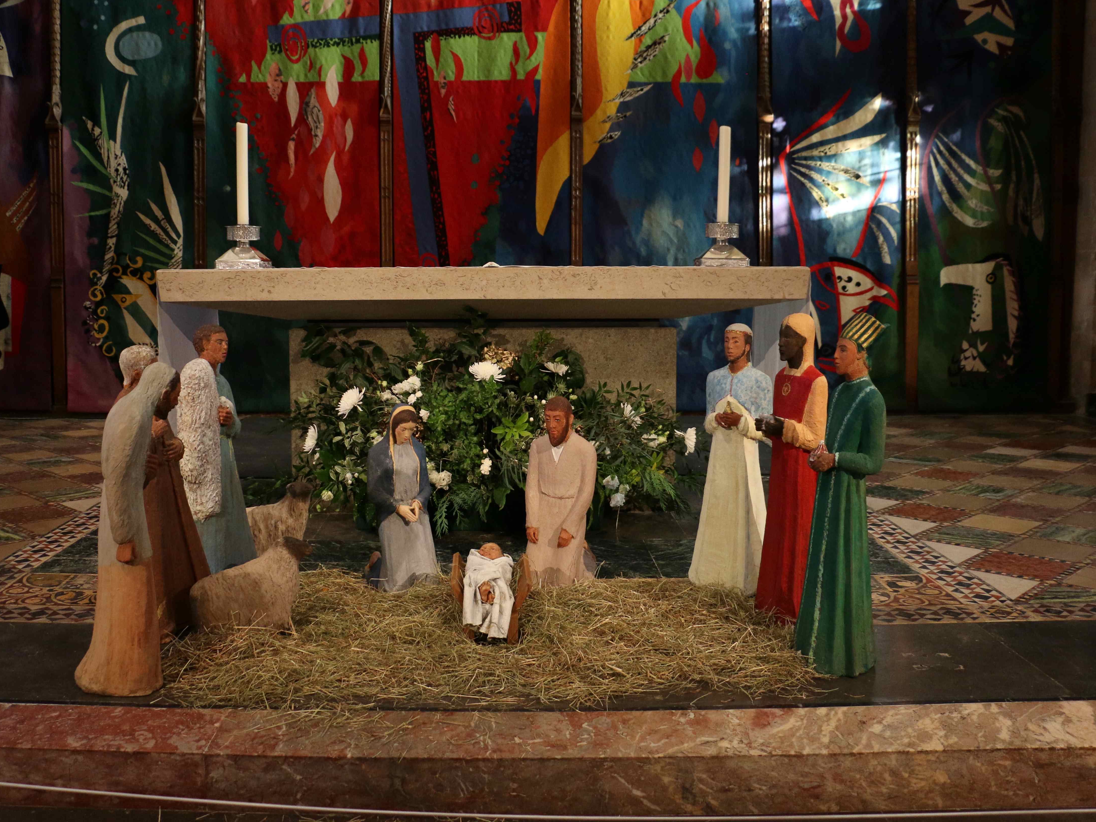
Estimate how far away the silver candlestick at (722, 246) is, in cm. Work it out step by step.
Endpoints: (693, 263), (750, 263)
True span ~ 24.5 cm
Span in pixels = 750 - 693 = 57 px
Focal length ~ 850 px
Distance from the camera = focal length * true span / span in pixels = 850 * 24.5 / 57 = 365.4 cm
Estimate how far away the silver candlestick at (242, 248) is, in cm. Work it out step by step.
Endpoints: (214, 263), (271, 263)
True span ~ 24.2 cm
Span in pixels = 271 - 214 = 57 px
Distance from the camera = focal length * true span / span in pixels = 850 * 24.2 / 57 = 360.9 cm
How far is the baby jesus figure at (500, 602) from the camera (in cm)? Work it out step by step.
Endpoints: (494, 544), (490, 637)
True span ~ 29.4 cm
Span in pixels = sqrt((494 - 490)**2 + (637 - 544)**2) = 93 px
Distance from the camera = focal length * true span / span in pixels = 850 * 29.4 / 93 = 268.7 cm
